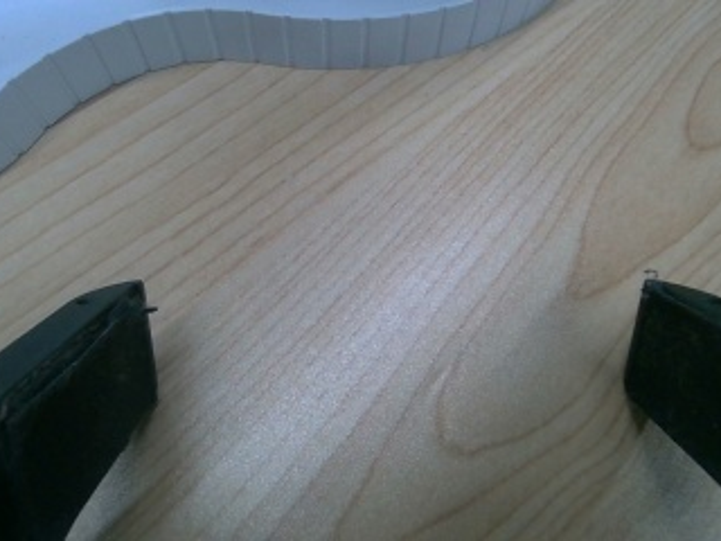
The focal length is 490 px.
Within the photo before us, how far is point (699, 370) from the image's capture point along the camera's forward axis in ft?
0.24

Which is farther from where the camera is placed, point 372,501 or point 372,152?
point 372,152

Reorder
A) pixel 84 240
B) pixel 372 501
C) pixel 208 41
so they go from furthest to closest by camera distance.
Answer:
pixel 208 41 → pixel 84 240 → pixel 372 501

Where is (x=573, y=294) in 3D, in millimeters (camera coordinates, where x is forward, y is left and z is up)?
(106, -45, -5)

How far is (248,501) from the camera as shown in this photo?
8.5 cm

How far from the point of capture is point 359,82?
5.19 inches

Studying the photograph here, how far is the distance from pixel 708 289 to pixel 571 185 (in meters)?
0.04

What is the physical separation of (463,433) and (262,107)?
3.64 inches

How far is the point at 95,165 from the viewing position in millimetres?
116

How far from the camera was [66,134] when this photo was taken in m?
0.12

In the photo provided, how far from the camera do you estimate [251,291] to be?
10.3cm

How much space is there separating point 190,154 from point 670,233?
4.51 inches

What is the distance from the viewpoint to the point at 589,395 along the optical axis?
96 mm

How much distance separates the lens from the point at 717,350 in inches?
2.71

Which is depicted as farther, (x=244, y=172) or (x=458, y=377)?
(x=244, y=172)

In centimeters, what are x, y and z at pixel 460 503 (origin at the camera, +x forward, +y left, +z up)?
(8.7, -1.8, -4.1)

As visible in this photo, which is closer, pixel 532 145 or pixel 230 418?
pixel 230 418

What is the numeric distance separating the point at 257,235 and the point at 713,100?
0.409 feet

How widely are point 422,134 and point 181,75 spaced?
0.07 meters

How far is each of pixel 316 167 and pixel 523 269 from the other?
0.05m

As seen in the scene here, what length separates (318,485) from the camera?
0.285 ft

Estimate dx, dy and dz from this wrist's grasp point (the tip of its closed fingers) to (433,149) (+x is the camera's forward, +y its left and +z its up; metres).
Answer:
(0.008, -0.014, 0.037)

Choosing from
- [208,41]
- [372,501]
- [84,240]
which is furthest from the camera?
[208,41]

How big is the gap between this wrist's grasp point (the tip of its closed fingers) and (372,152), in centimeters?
3.8

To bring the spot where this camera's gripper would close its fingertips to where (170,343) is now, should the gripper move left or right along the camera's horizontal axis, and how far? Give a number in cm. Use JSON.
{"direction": "left", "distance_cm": 4.3}

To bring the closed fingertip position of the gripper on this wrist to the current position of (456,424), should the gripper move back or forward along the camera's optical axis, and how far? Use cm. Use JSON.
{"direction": "back", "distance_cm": 2.1}

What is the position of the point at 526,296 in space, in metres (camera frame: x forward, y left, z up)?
(0.105, -0.035, -0.005)
